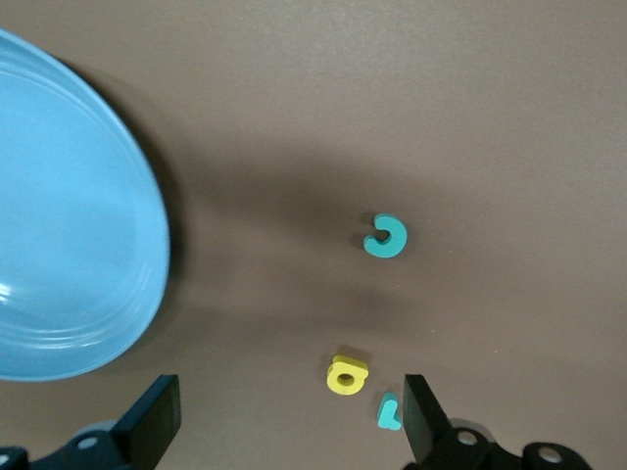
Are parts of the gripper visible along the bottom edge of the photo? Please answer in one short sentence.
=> Yes, parts of the gripper are visible along the bottom edge.
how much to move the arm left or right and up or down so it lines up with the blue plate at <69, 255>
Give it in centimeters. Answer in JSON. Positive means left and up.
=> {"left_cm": 13.8, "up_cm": 4.7}
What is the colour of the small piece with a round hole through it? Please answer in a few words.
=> It is yellow.
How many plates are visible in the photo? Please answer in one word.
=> One
